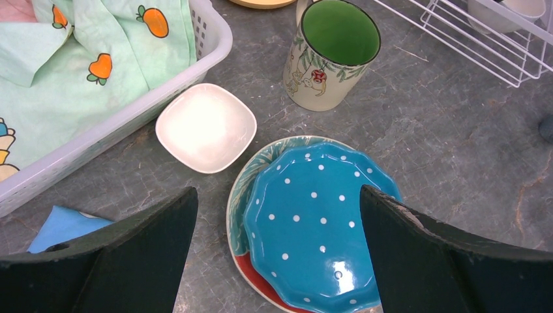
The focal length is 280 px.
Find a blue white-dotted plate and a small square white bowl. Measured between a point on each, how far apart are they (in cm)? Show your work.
Blue white-dotted plate: pixel (302, 218), depth ≈ 33.5 cm
Small square white bowl: pixel (206, 124), depth ≈ 35.7 cm
Gap across the image ≈ 16.5 cm
Depth gap = 35.7 - 33.5 = 2.2 cm
Straight-line distance = sqrt(gap across the image^2 + depth gap^2) = sqrt(16.5^2 + 2.2^2) = 16.6 cm
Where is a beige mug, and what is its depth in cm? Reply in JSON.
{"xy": [334, 48], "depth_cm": 40.1}
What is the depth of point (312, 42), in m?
0.385
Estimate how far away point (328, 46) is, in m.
0.402
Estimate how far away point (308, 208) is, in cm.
34.0
